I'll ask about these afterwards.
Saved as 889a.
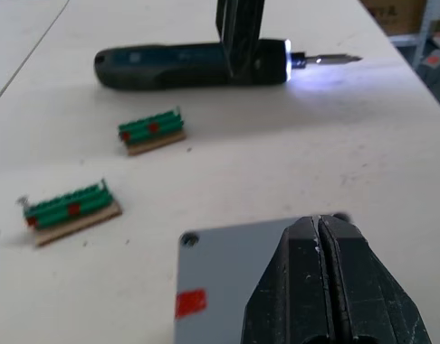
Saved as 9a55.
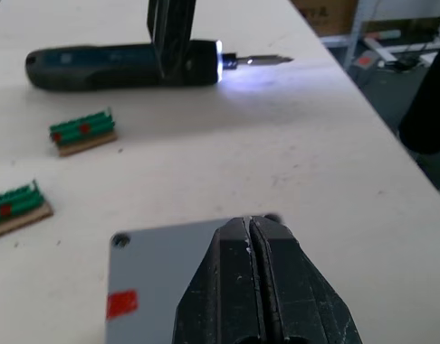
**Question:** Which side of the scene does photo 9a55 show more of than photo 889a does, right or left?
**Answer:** right

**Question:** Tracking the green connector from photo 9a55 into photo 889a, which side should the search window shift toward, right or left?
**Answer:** right

